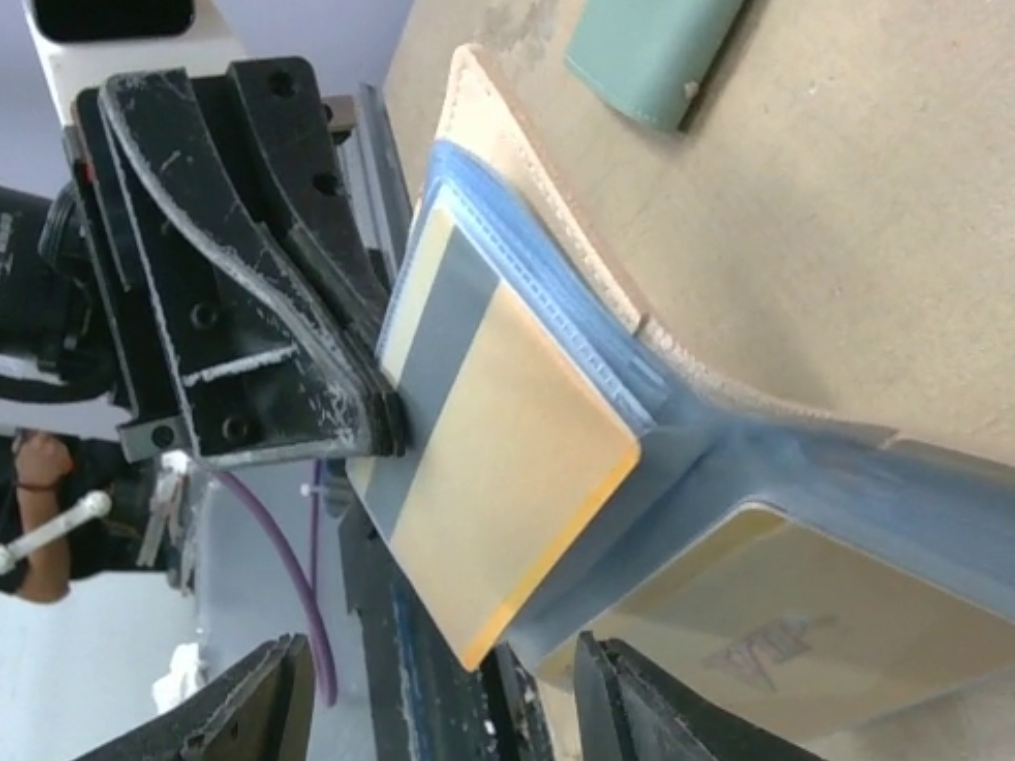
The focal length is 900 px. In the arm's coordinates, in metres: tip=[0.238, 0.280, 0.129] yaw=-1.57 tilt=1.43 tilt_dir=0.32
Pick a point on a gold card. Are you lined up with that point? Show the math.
Gold card: pixel (505, 460)
Spot straight below the gripper: (941, 722)
Offset right in the image ~ 0.014 m (as if seen from straight overhead; perspective puts the point's pixel left of the landing spot)
Offset up in the image ~ 0.033 m
Image right, in the arm's axes = (cos(yaw), sin(yaw)) = (cos(-1.57), sin(-1.57)) = (0.001, -1.000)
Image up, in the arm's axes = (-sin(yaw), cos(yaw)) = (1.000, 0.001)
Move = offset right * image right + offset up * image up = 0.014 * (0.001, -1.000) + 0.033 * (1.000, 0.001) = (0.033, -0.014) m
Target = tip + move = (0.238, 0.280) + (0.033, -0.014) = (0.271, 0.266) m
Length of the move = sqrt(0.033**2 + (-0.014)**2) = 0.036 m
Lined up (within 0.02 m)? 0.036 >= 0.02, so no
